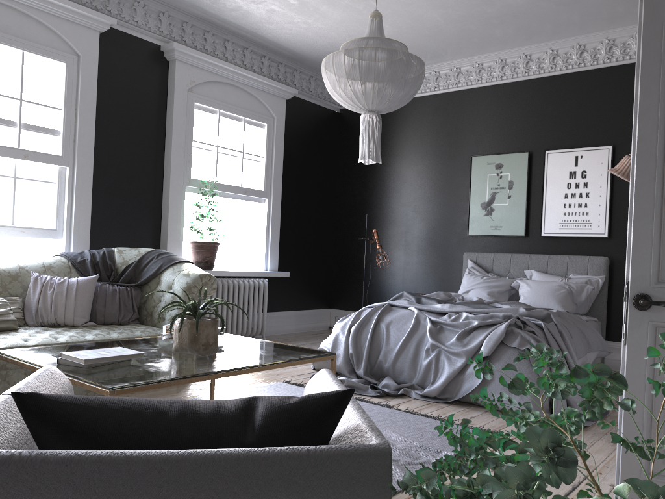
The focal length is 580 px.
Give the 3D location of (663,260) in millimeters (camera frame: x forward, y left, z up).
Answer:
(2569, -1476, 4)

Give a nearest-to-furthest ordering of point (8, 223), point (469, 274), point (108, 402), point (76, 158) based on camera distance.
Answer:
point (108, 402)
point (8, 223)
point (76, 158)
point (469, 274)

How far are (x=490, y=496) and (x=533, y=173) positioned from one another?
23.1 ft

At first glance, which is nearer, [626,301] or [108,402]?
[108,402]

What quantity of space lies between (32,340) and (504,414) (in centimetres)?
373

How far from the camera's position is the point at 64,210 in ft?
18.8

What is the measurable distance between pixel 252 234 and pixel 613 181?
4.66 meters

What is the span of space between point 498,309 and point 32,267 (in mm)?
4065

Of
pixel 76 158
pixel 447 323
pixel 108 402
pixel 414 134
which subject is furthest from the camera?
pixel 414 134

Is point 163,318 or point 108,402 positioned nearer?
point 108,402

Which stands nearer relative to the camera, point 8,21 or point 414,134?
point 8,21

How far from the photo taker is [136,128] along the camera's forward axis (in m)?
6.38

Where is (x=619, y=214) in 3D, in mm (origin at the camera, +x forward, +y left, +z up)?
(6623, -3298, 540)

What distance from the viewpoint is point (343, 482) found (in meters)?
0.92

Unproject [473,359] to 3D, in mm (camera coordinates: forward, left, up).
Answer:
(4642, -1133, -795)

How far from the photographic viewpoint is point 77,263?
5218 millimetres

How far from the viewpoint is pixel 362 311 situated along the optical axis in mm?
5673

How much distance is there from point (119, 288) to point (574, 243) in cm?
515

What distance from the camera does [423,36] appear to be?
7.09 metres

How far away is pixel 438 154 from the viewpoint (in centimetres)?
810

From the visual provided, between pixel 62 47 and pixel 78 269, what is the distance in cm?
224

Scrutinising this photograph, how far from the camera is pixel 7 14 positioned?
17.1 feet

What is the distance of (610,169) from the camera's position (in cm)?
598
